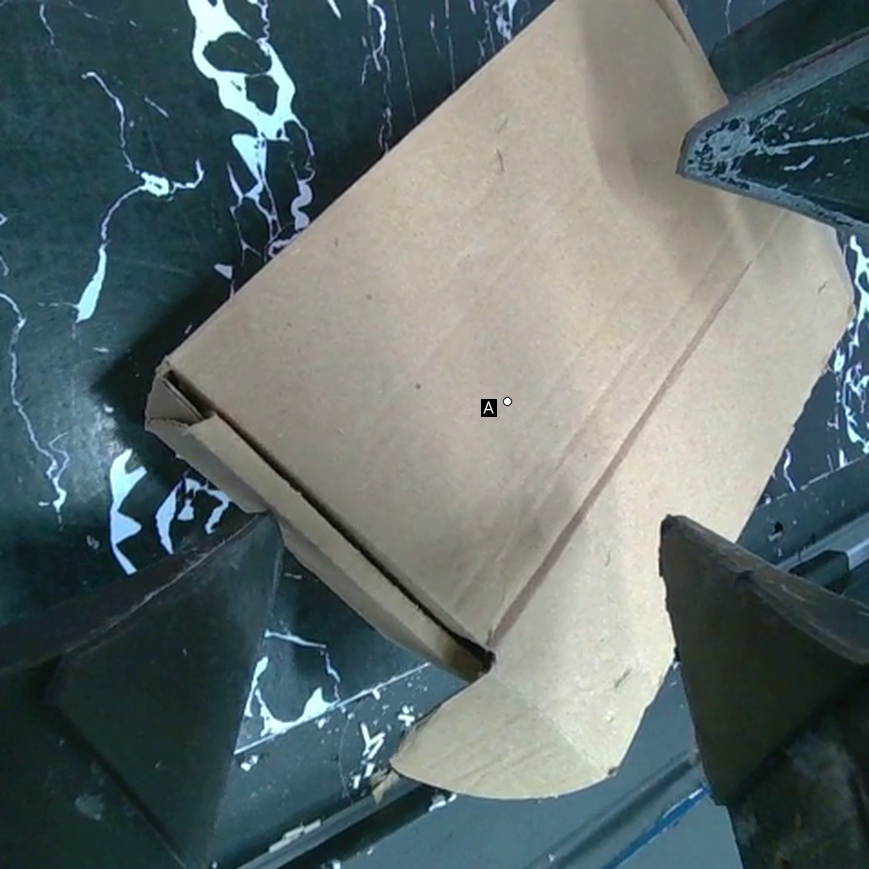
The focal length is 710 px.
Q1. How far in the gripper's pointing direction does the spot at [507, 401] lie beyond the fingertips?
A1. Close to 31 millimetres.

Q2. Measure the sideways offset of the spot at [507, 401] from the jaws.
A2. My estimate is 10 millimetres to the right.

